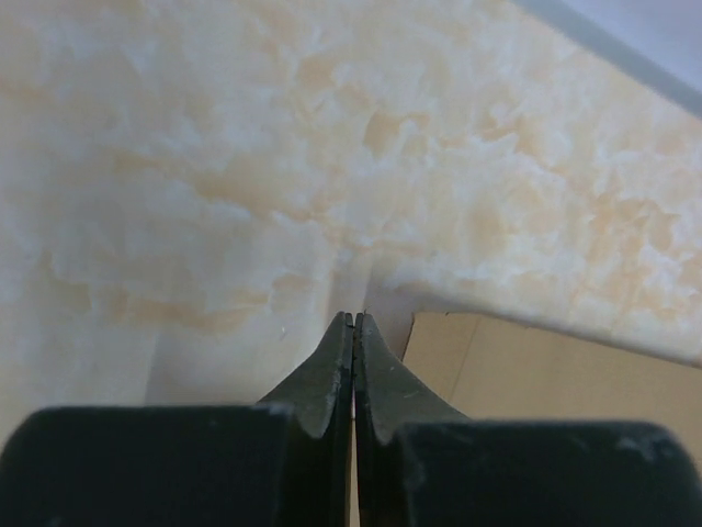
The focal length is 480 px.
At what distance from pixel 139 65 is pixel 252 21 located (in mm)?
47

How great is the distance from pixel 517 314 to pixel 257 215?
144mm

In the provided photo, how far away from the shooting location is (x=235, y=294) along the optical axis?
0.187 metres

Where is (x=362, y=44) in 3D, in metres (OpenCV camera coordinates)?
(0.005, -0.095, 0.205)

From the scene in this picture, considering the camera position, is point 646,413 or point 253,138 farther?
point 646,413

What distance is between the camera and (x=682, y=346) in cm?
30.7

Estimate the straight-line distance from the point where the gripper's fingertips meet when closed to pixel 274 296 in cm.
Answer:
5.5

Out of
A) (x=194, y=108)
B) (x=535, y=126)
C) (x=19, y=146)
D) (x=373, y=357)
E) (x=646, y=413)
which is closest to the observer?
(x=373, y=357)

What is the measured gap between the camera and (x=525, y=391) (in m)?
0.249

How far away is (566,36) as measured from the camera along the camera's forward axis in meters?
0.255

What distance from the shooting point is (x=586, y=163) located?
26.4cm

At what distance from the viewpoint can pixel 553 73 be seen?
0.826 feet

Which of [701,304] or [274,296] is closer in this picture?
[274,296]

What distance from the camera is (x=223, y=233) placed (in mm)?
184

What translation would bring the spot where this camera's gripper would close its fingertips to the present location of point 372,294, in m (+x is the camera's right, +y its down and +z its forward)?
(0.008, -0.005, 0.063)

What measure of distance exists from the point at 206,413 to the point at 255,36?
7.27 inches

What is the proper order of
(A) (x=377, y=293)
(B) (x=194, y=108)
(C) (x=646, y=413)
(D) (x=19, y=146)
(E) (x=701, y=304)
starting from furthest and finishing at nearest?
(E) (x=701, y=304)
(C) (x=646, y=413)
(A) (x=377, y=293)
(B) (x=194, y=108)
(D) (x=19, y=146)

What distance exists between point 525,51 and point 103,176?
209 millimetres

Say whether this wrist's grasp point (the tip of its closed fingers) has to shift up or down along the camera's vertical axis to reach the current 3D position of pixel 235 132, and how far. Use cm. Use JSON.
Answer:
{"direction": "up", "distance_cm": 7.0}

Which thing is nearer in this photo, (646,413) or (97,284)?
(97,284)

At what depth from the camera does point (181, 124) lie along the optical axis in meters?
0.177

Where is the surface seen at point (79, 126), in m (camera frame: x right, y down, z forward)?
(-0.094, -0.047, 0.163)

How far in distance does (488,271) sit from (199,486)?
222 mm

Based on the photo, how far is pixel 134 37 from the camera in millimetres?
169

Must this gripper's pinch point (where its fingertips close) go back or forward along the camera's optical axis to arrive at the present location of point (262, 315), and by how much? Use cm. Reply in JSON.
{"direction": "forward", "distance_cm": 4.3}

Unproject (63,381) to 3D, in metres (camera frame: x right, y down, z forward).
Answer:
(-0.100, 0.041, 0.164)

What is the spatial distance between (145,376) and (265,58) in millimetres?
131
